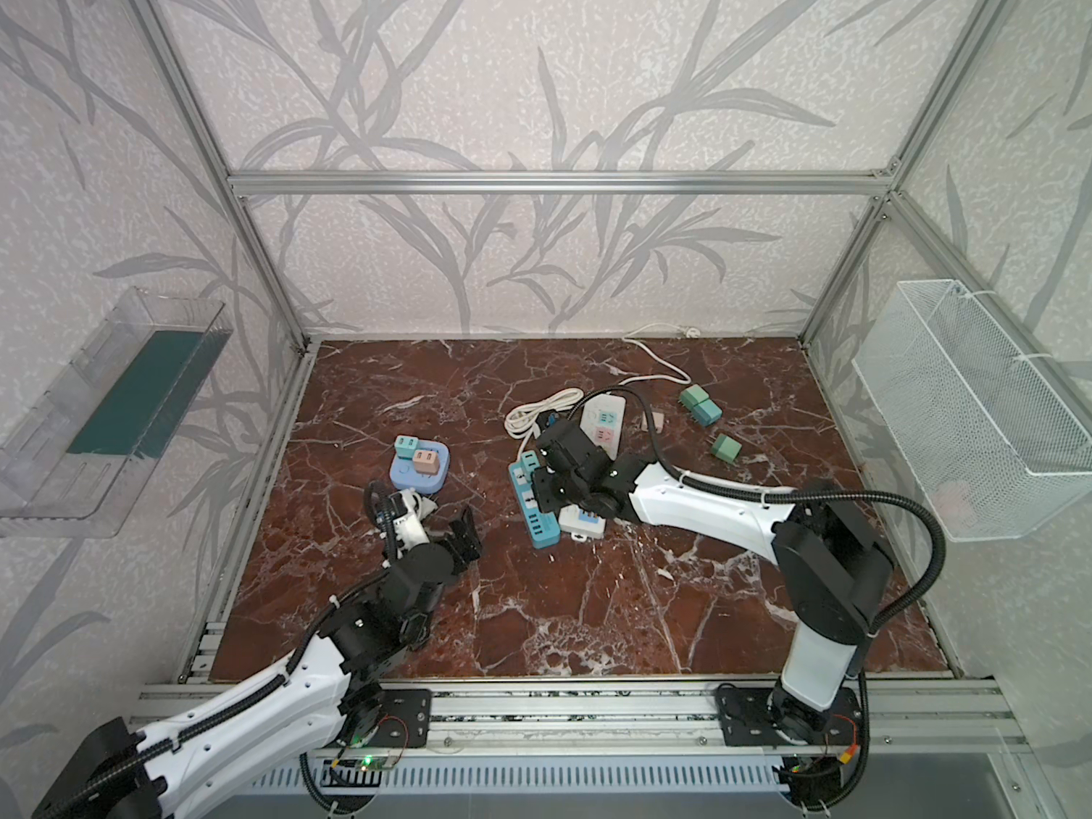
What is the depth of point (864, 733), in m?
0.735
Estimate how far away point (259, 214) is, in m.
1.034
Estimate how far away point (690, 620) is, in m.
0.850
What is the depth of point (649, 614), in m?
0.856
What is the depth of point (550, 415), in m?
0.815
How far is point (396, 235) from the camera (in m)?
1.084
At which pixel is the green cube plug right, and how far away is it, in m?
(725, 448), 1.034 m
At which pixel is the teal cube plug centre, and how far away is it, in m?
(406, 446), 0.972 m
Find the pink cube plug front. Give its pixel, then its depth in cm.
(426, 462), 95.1 cm
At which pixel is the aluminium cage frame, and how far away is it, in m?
(236, 185), 0.964 m
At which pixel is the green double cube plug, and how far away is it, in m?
(701, 406), 1.090 m
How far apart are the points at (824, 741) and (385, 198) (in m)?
1.125
